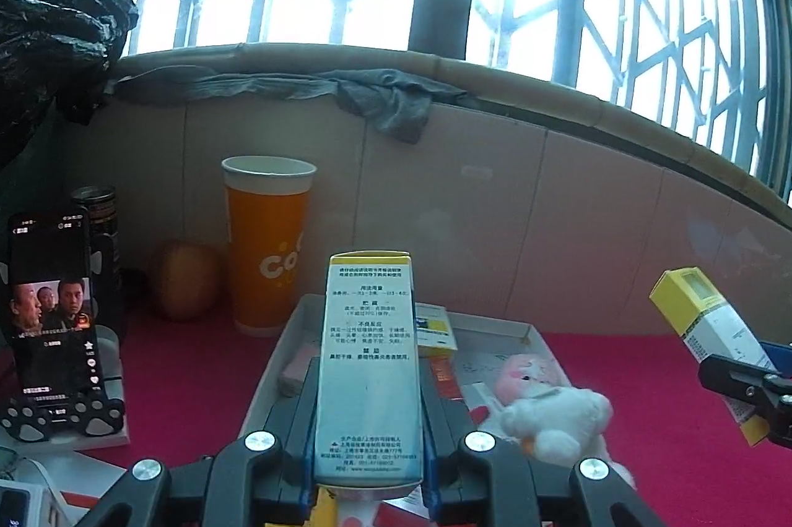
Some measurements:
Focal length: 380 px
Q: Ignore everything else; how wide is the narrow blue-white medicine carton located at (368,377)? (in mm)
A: approximately 25 mm
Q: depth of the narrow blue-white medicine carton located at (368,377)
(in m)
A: approximately 0.090 m
